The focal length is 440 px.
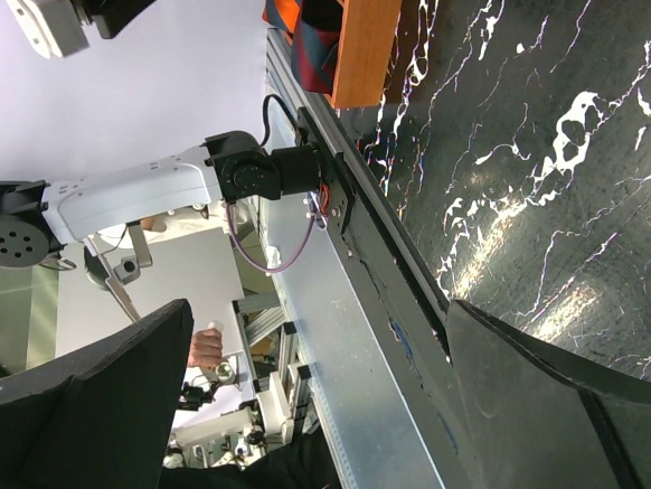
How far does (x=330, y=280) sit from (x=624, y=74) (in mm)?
499

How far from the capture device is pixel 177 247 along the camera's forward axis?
251.0 centimetres

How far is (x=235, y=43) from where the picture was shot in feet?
2.471

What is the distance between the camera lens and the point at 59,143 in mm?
793

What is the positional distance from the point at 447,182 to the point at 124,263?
2.832 ft

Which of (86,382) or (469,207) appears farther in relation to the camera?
(469,207)

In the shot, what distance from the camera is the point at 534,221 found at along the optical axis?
26.8cm

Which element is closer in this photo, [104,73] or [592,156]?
[592,156]

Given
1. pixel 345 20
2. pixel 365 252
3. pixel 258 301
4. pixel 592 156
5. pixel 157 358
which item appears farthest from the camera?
pixel 258 301

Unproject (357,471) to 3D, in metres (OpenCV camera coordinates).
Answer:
(0.052, 0.370, 0.706)

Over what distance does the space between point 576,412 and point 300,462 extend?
1.110 m

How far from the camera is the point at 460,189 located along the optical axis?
0.332 meters

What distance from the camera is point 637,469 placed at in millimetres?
60

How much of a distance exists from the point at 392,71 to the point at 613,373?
0.361 metres

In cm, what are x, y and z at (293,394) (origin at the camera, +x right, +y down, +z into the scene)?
(-7.5, 35.5, 103.1)

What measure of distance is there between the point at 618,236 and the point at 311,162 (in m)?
0.405

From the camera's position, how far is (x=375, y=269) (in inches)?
19.68

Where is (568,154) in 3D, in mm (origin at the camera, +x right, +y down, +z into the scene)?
(132, -49, 237)

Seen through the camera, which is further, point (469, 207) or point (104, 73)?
point (104, 73)

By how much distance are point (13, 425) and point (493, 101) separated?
29.4 centimetres

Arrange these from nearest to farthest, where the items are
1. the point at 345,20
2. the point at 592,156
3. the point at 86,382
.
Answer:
the point at 86,382, the point at 592,156, the point at 345,20

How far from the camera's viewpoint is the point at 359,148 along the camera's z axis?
0.491 m

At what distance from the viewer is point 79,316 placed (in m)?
2.231
